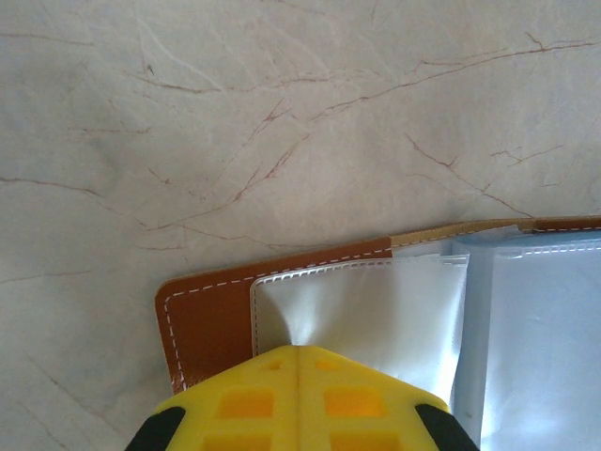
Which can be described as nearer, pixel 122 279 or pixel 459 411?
pixel 122 279

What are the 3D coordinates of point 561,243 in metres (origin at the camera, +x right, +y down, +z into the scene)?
(0.074, 0.005, 0.102)

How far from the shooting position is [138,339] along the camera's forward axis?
0.271 ft

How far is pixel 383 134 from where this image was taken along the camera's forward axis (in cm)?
8.9

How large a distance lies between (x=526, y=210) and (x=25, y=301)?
0.428 ft

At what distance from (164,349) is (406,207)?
68 mm

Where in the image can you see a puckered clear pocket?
[376, 301]

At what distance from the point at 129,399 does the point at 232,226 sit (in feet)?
0.156

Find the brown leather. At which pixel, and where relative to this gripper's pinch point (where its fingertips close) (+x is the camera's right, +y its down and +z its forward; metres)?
(202, 319), offset (-0.022, -0.014, -0.010)

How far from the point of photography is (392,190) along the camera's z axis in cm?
9.3

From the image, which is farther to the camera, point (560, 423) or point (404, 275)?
point (560, 423)

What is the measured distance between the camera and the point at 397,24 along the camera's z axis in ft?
0.271

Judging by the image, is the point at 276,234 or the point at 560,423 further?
the point at 560,423

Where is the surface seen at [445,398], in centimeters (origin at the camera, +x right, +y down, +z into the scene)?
(4.5, 5.2, 11.0)

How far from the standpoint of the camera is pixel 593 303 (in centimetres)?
10.9

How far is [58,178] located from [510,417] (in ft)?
0.454

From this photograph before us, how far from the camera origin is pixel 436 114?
3.61 inches

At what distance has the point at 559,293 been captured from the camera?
0.344 ft

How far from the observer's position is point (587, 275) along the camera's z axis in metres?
0.106
